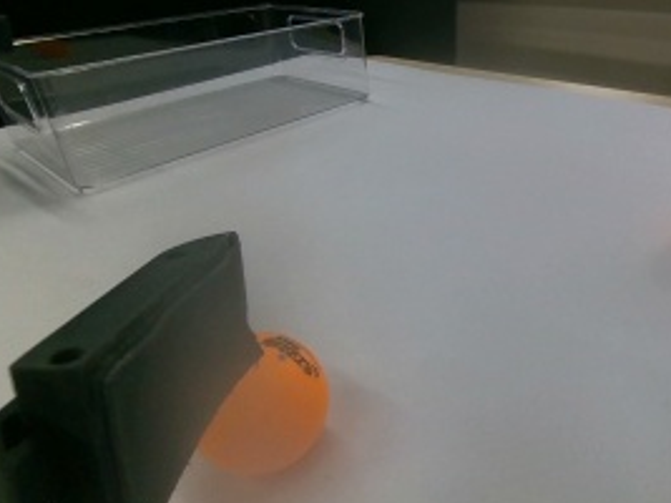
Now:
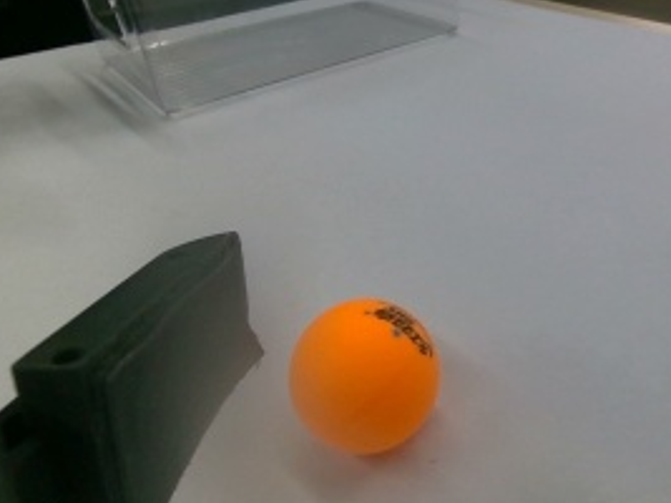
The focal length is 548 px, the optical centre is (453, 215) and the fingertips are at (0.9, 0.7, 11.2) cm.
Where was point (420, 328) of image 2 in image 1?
[307, 353]
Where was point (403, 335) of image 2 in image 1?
[288, 359]
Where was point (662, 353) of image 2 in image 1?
[539, 363]
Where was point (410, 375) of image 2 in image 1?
[297, 395]
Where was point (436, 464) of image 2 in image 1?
[331, 480]
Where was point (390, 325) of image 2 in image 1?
[277, 351]
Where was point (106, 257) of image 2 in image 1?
[12, 329]
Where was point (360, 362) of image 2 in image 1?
[248, 386]
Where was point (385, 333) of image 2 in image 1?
[272, 359]
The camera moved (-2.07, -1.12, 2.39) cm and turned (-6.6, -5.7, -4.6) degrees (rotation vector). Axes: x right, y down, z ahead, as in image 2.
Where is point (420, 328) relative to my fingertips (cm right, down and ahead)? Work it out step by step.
Match in image 1: (307, 353)
Lens distortion: small
With the camera's turn undone = (307, 353) rotated by (6.6, 5.7, 4.6) degrees = (359, 276)
Parallax in x = 359 - 420 = -61 px
Pixels from centre = 359 - 453 = -94 px
Depth = (focal length * move right - pixels from centre * move ahead) / parallax = (548 * (-2.07) - (-94) * 2.39) / (-61) = (-1134.36 - (-224.66)) / (-61) = -909.7 / (-61) = 14.9 cm
Right of the camera = (x - centre x) * depth / focal length = (420 - 453) * 14.9 / 548 = -0.9 cm
Down from the camera = (y - centre y) * depth / focal length = (328 - 215) * 14.9 / 548 = 3.1 cm
Offset = (right, down, depth) - fingertips = (-0.9, 3.1, 14.9) - (0.9, 0.7, 11.2) = (-1.8, 2.4, 3.7) cm
Is that point where the fingertips would close? no
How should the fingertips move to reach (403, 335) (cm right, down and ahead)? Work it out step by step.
Match in image 1: (288, 359)
Lens distortion: small
With the camera's turn undone = (288, 359) rotated by (6.6, 5.7, 4.6) degrees = (341, 280)
Parallax in x = 341 - 403 = -62 px
Pixels from centre = 341 - 453 = -112 px
Depth = (focal length * move right - pixels from centre * move ahead) / parallax = (548 * (-2.07) - (-112) * 2.39) / (-62) = (-1134.36 - (-267.68)) / (-62) = -866.68 / (-62) = 14.0 cm
Right of the camera = (x - centre x) * depth / focal length = (403 - 453) * 14.0 / 548 = -1.3 cm
Down from the camera = (y - centre y) * depth / focal length = (335 - 215) * 14.0 / 548 = 3.1 cm
Offset = (right, down, depth) - fingertips = (-1.3, 3.1, 14.0) - (0.9, 0.7, 11.2) = (-2.2, 2.4, 2.8) cm
Is that point where the fingertips would close? no
